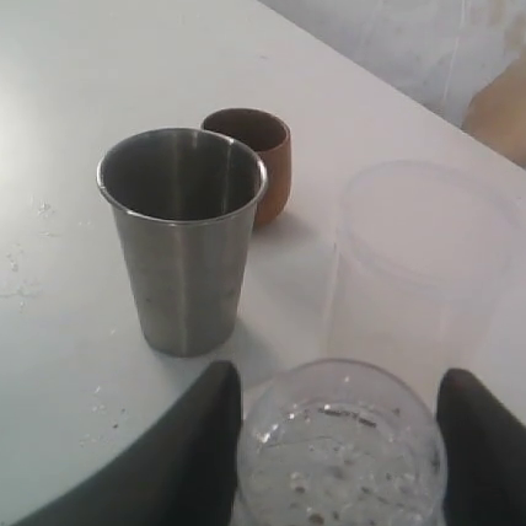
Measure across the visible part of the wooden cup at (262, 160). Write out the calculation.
Physical size ≈ 8.1 cm
Opposite edges: (235, 108), (285, 203)
Size in pixels = √((285 − 235)² + (203 − 108)²) = 107 px
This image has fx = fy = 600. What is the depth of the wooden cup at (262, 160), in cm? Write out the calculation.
Distance from the camera = focal length × physical size / size in pixels = 600 × 8.1 / 107 = 45.4 cm
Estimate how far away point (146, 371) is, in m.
0.361
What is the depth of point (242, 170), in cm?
34.9
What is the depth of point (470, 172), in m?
0.575
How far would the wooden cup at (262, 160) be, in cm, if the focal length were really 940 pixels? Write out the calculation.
Distance from the camera = focal length × physical size / size in pixels = 940 × 8.1 / 107 = 71.2 cm
